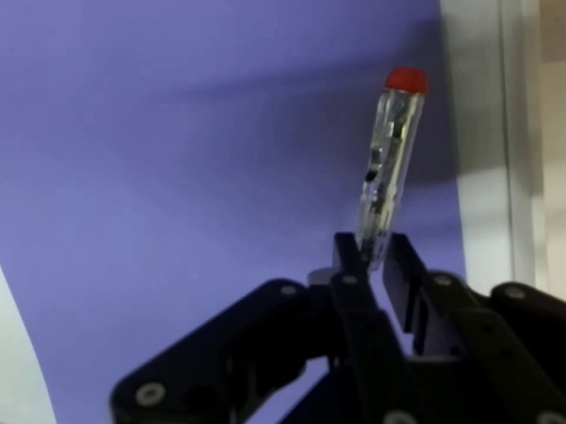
What's the distance from my viewpoint to the pen at (387, 168)?

16.3 cm

Straight-line distance, point (164, 136) to the pen at (387, 168)?

12.4 cm

Estimate, in the real 3D scene, the distance from point (257, 252) to point (68, 278).

11.0 cm

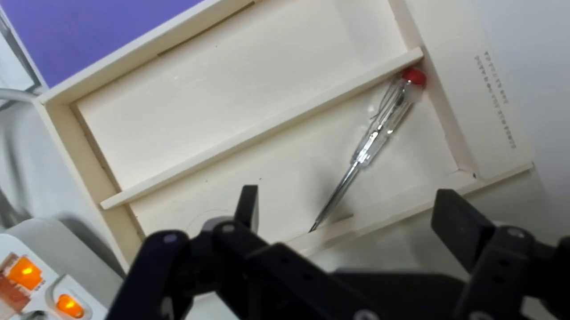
What's the distance from my viewpoint to point (155, 193)?

25.7 cm

Straight-line distance, the pen at (364, 150) to the divider at (263, 128)?

7.4 cm

Estimate, in the real 3D scene, the distance from point (149, 56) to point (504, 64).

24.7 cm

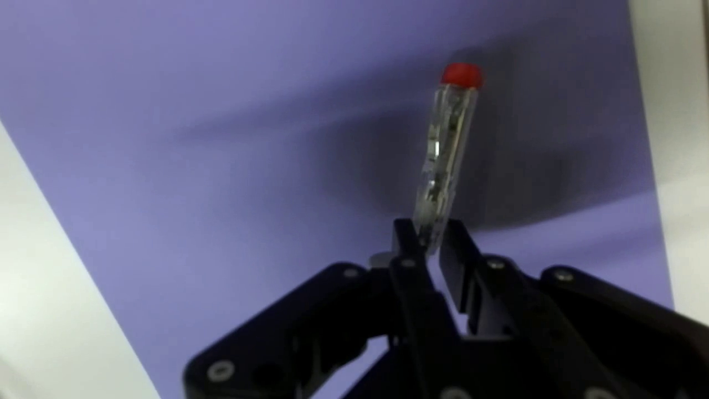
What's the distance from my viewpoint to the pen at (445, 149)?

16.0 cm

Straight-line distance, the pen at (445, 149) to point (14, 126)?

18.2 cm

Estimate, in the real 3D scene, the distance from point (627, 95) to point (166, 199).

20.4 cm

